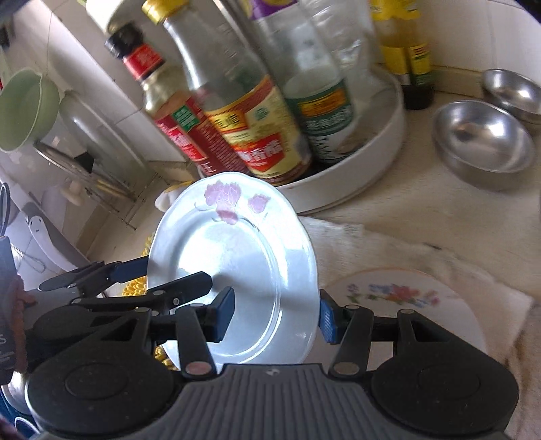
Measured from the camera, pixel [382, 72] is 25 centimeters away.
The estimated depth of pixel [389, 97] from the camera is 24 centimeters.
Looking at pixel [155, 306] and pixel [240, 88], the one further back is pixel [240, 88].
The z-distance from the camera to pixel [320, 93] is 18 centimeters.
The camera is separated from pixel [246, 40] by 16 centimeters.
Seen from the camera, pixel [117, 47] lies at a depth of 14 centimeters.
